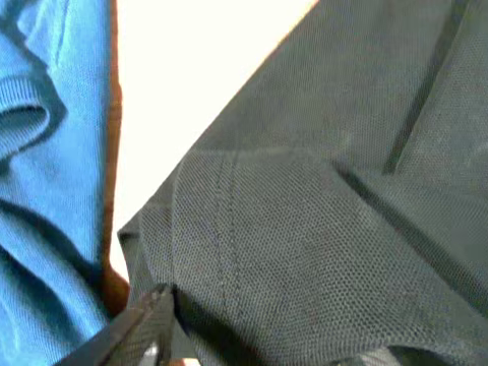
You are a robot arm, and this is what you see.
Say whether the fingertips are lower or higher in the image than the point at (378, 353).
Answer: higher
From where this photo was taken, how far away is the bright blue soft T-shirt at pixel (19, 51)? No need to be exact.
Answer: 165 millimeters
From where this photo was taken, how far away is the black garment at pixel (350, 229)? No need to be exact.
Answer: 82 millimeters
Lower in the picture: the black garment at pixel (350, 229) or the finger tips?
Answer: the finger tips
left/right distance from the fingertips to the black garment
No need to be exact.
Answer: right: 24 millimeters
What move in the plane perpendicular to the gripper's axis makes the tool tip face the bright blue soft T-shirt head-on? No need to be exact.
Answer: left: 119 millimeters, up: 60 millimeters
